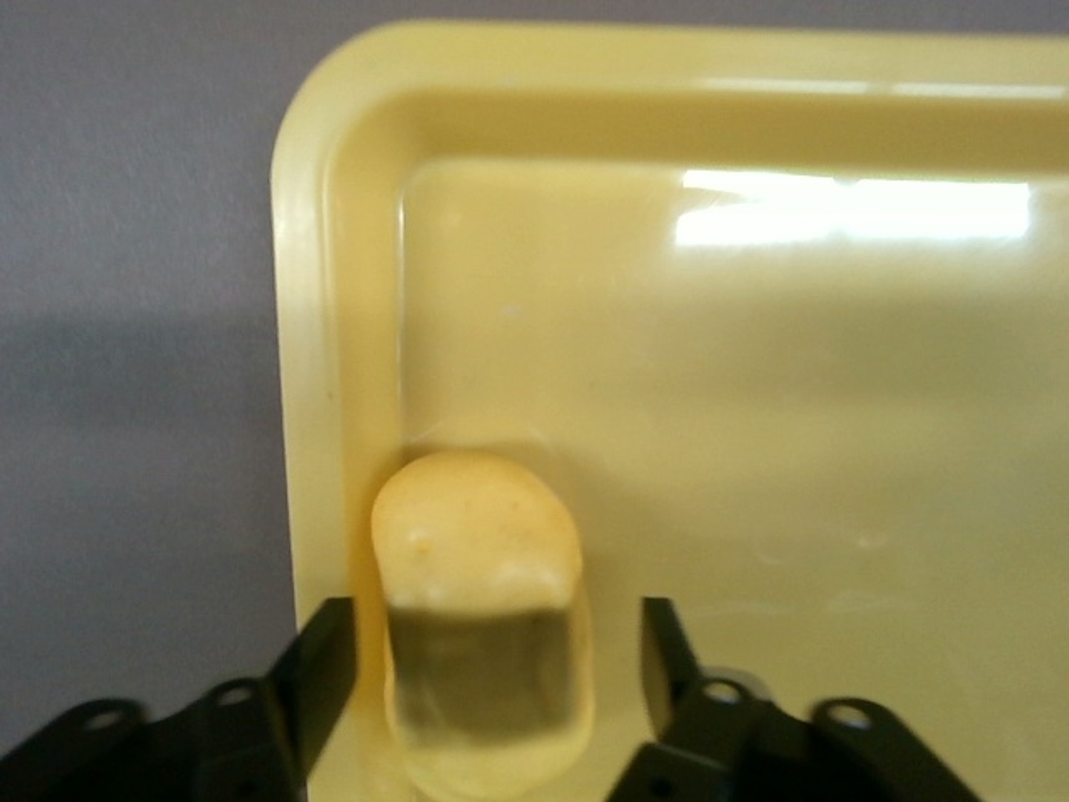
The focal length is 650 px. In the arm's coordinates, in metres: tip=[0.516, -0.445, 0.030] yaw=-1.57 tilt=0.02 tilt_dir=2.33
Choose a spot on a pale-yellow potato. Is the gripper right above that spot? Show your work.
Pale-yellow potato: at (475, 537)
Spot straight below the gripper: (501, 637)
Offset right in the picture ~ -0.006 m
Offset up in the picture ~ 0.028 m
Picture right, in the arm's axes = (cos(yaw), sin(yaw)) = (cos(-1.57), sin(-1.57)) = (0.001, -1.000)
Picture up, in the arm's axes = (-sin(yaw), cos(yaw)) = (1.000, 0.001)
Move = offset right * picture right + offset up * picture up = -0.006 * (0.001, -1.000) + 0.028 * (1.000, 0.001) = (0.028, 0.006) m
Goal = tip + move = (0.516, -0.445) + (0.028, 0.006) = (0.544, -0.439) m
Distance to move = sqrt(0.028**2 + 0.006**2) = 0.029 m
Lined up (within 0.02 m)? 0.029 >= 0.02, so no
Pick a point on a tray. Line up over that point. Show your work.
Tray: at (804, 420)
Spot straight below the gripper: (501, 637)
Offset right in the picture ~ 0.092 m
Offset up in the picture ~ 0.053 m
Picture right, in the arm's axes = (cos(yaw), sin(yaw)) = (cos(-1.57), sin(-1.57)) = (0.001, -1.000)
Picture up, in the arm's axes = (-sin(yaw), cos(yaw)) = (1.000, 0.001)
Move = offset right * picture right + offset up * picture up = 0.092 * (0.001, -1.000) + 0.053 * (1.000, 0.001) = (0.053, -0.092) m
Goal = tip + move = (0.516, -0.445) + (0.053, -0.092) = (0.569, -0.537) m
Distance to move = sqrt(0.053**2 + (-0.092)**2) = 0.106 m
Lined up already (within 0.02 m)? 0.106 >= 0.02, so no
